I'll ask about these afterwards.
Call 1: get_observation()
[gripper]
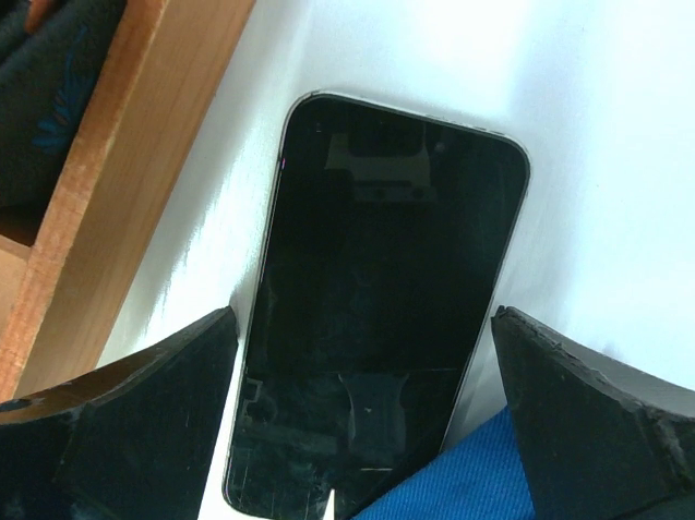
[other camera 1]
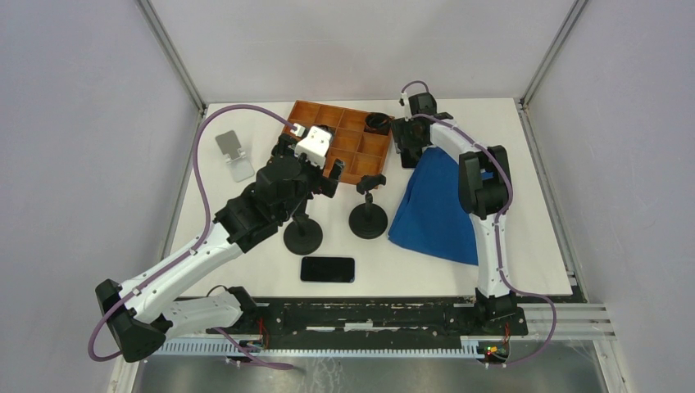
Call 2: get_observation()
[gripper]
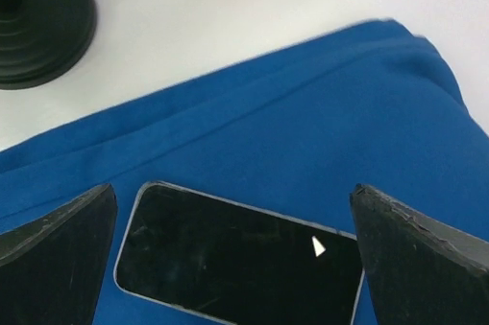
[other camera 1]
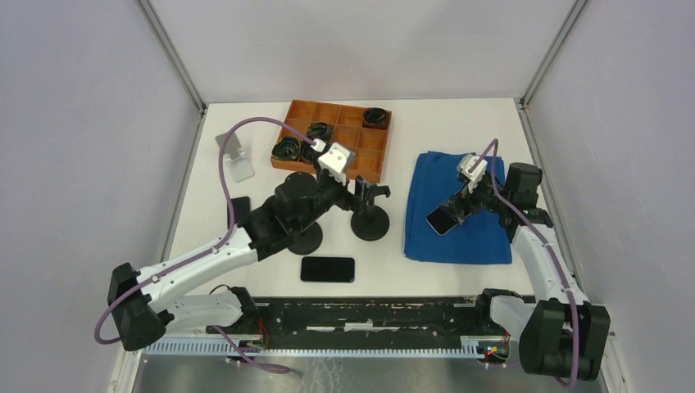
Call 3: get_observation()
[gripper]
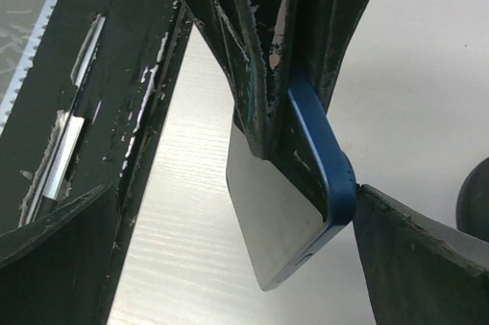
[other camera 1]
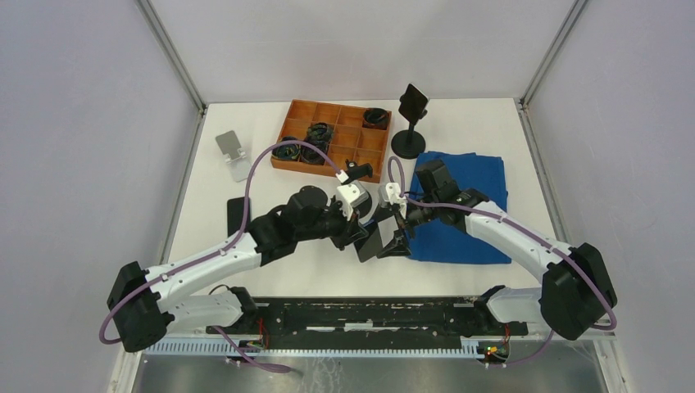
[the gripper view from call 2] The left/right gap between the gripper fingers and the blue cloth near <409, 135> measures 11.4 cm right.
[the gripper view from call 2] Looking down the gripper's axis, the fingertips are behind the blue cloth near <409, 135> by 9.6 cm.
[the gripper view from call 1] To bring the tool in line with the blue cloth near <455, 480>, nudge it right.
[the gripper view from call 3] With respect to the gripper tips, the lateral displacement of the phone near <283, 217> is 1.7 cm right.
